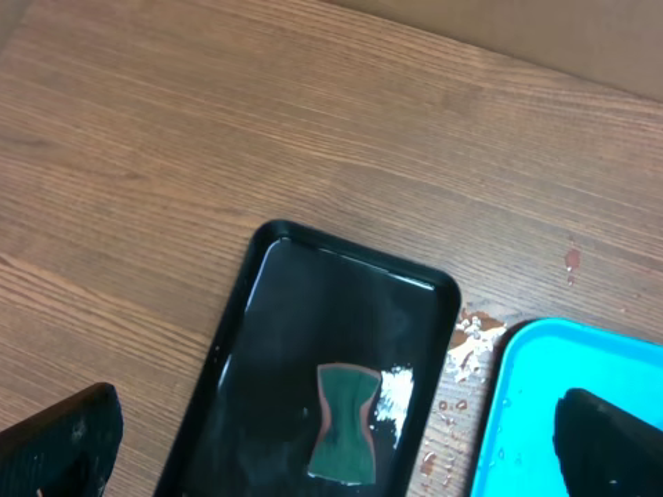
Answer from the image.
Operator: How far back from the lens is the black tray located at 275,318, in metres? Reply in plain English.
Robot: The distance between the lens and the black tray located at 275,318 is 0.414 metres.
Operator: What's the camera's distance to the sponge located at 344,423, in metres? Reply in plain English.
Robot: From where the picture was taken, the sponge located at 344,423 is about 0.391 metres away.
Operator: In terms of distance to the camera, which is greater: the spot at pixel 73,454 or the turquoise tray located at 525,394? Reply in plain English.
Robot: Ranking the spot at pixel 73,454 and the turquoise tray located at 525,394 by depth, the farther comes out as the turquoise tray located at 525,394.
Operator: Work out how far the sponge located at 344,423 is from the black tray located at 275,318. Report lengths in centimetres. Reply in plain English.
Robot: Going straight from the sponge located at 344,423 to the black tray located at 275,318 covers 11.1 centimetres.
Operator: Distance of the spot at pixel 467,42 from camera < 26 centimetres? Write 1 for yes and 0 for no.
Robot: 0
